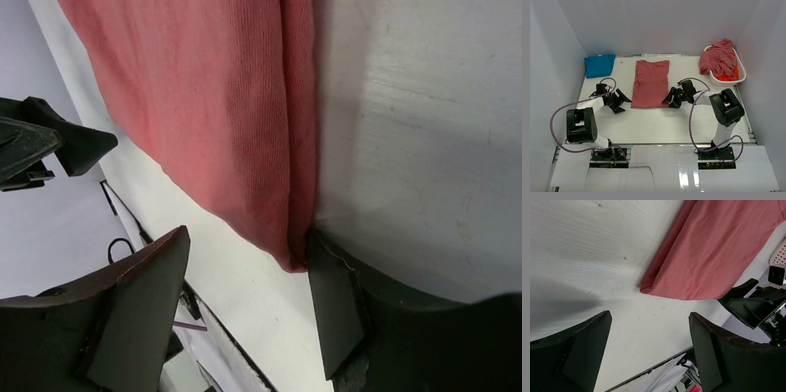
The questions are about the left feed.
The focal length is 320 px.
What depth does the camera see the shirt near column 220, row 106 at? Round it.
The depth is 5 inches.
